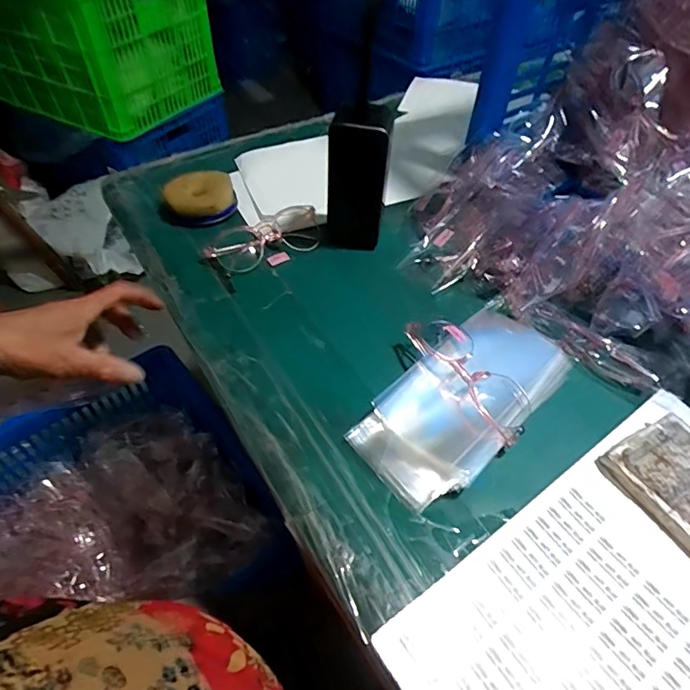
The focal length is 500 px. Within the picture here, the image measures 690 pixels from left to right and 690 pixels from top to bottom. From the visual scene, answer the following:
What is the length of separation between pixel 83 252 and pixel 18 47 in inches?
20.44

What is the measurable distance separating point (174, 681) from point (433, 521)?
0.180m

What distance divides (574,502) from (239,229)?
0.372 metres

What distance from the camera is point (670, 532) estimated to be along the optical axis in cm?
32.4

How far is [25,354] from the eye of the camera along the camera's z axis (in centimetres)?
36.2

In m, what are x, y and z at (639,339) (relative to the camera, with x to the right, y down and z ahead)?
(0.254, -0.005, 0.426)

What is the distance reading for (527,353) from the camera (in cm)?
42.5

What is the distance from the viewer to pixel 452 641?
0.278m

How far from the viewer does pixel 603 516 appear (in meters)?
0.334

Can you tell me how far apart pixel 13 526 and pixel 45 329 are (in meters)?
0.606

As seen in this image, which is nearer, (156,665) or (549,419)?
(156,665)

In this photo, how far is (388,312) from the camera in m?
0.470

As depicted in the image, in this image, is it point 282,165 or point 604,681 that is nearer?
point 604,681

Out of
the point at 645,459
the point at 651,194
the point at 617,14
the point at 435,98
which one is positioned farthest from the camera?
the point at 435,98

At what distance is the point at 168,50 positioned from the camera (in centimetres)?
126.2

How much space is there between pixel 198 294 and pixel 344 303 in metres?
0.140

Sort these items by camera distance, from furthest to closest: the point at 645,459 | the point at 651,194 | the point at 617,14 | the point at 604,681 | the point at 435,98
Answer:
1. the point at 435,98
2. the point at 617,14
3. the point at 651,194
4. the point at 645,459
5. the point at 604,681

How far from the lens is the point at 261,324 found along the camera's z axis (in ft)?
1.440

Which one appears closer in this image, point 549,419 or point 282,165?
point 549,419

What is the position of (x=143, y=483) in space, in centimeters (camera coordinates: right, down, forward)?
(-33.9, 23.2, 83.2)

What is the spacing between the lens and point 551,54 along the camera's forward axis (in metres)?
0.538

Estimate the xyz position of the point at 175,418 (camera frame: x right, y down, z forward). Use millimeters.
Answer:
(-321, 139, 940)

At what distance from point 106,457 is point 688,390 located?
84.1 centimetres
